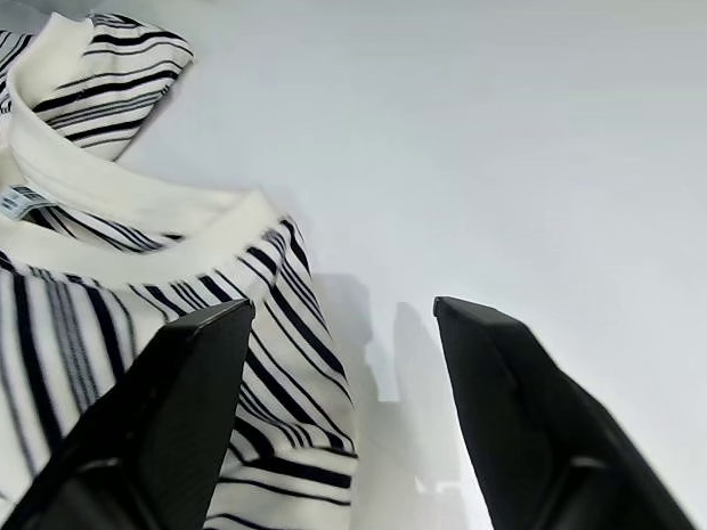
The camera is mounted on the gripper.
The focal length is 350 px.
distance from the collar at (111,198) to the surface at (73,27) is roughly 13 cm
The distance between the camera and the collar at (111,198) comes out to 19 cm.
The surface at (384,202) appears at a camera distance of 17 cm.
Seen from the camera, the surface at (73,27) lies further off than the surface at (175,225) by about 4 cm.
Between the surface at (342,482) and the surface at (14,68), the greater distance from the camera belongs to the surface at (14,68).
